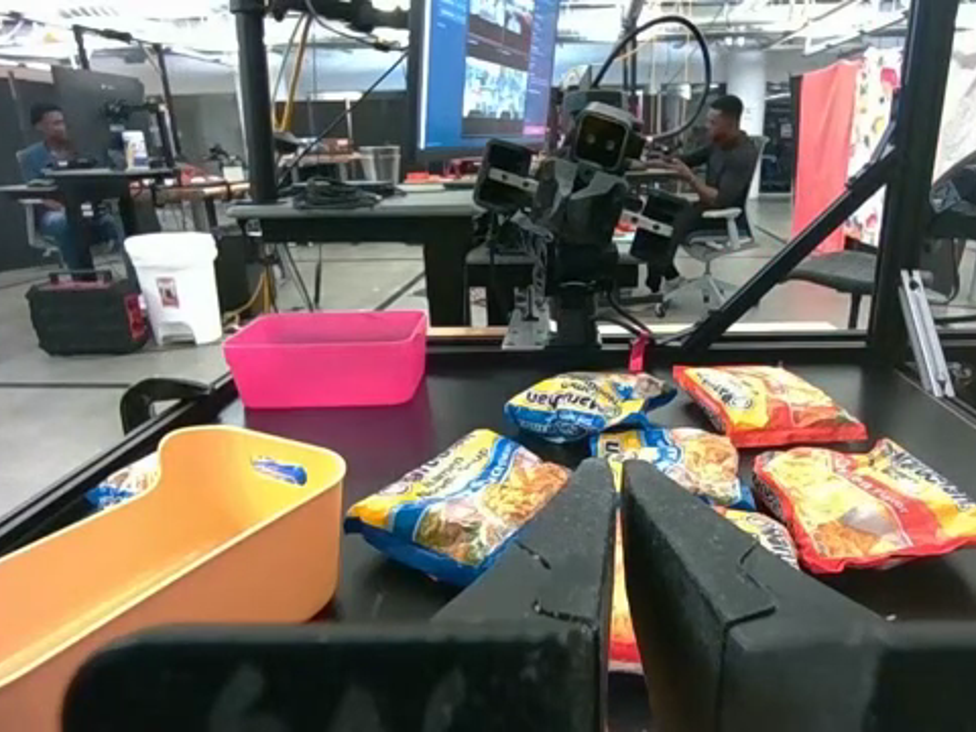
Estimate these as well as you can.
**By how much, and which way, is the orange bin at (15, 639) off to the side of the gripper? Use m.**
0.282 metres left

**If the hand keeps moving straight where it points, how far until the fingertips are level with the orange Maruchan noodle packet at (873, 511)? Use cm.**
23.9 centimetres

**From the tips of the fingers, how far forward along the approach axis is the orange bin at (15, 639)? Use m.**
0.164 metres

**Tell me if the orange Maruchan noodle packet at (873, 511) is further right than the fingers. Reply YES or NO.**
YES

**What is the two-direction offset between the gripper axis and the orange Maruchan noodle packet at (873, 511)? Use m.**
0.175 metres right, 0.153 metres down

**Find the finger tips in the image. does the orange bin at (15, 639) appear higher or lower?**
lower

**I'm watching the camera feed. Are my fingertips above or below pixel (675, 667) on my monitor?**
above

